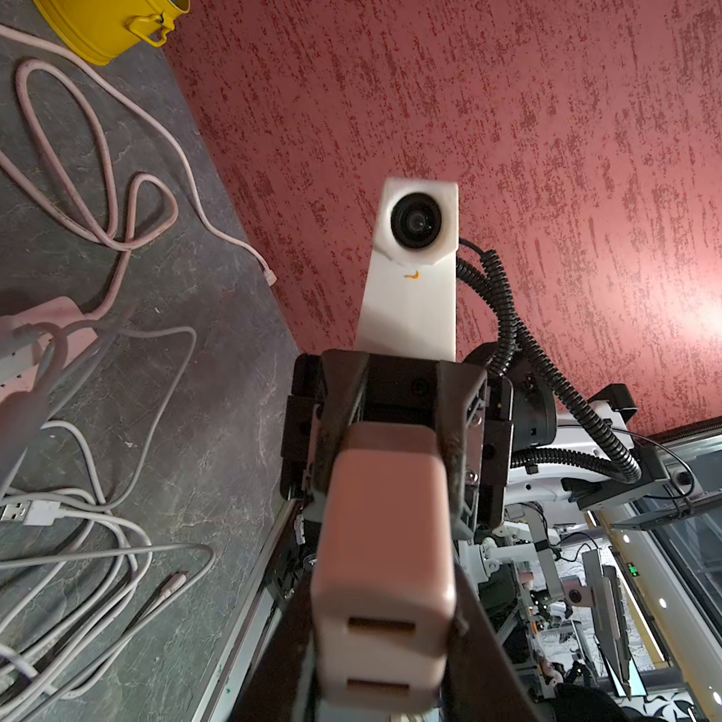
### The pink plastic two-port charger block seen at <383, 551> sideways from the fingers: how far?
Right 0.1 cm.

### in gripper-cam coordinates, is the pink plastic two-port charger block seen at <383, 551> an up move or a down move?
Up.

